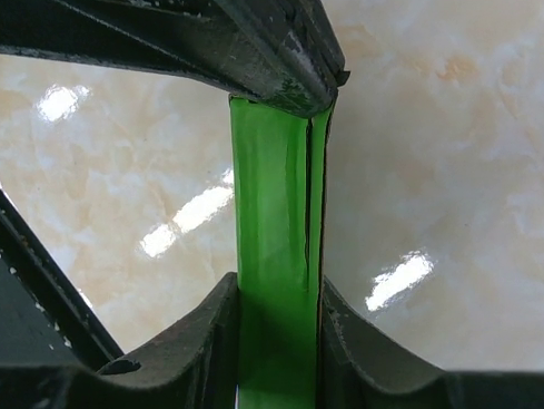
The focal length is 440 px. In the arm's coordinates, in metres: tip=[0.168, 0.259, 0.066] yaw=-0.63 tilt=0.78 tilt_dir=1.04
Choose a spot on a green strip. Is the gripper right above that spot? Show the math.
Green strip: pixel (279, 147)
Where the gripper would land: (277, 277)
Error right in the picture ≈ 0.003 m
Error up in the picture ≈ 0.042 m
Picture right, in the arm's axes = (cos(yaw), sin(yaw)) = (cos(-0.63), sin(-0.63)) = (0.808, -0.589)
Picture up, in the arm's axes = (-sin(yaw), cos(yaw)) = (0.589, 0.808)
Move = error right × picture right + error up × picture up = 0.003 × (0.808, -0.589) + 0.042 × (0.589, 0.808) = (0.027, 0.032) m
Target = tip + move = (0.168, 0.259) + (0.027, 0.032) = (0.195, 0.291) m
Length of the move = √(0.027² + 0.032²) = 0.042 m
Lined up (within 0.02 m)? 0.042 ≥ 0.02, so no
